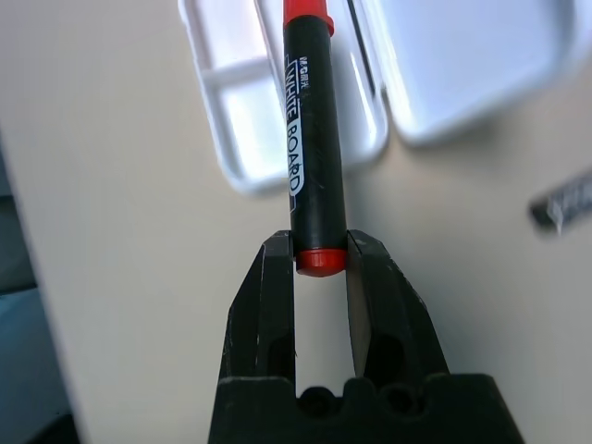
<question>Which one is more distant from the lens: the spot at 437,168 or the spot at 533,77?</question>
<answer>The spot at 437,168</answer>
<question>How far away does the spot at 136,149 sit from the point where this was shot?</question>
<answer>Approx. 19.8 centimetres</answer>
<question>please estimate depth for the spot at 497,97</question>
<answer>Approx. 12.6 centimetres</answer>
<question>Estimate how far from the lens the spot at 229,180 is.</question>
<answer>Approx. 19.6 centimetres</answer>
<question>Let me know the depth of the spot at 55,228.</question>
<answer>Approx. 20.1 centimetres</answer>
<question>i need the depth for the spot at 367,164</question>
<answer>Approx. 19.2 centimetres</answer>
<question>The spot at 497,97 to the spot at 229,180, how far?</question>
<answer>Approx. 12.7 centimetres</answer>
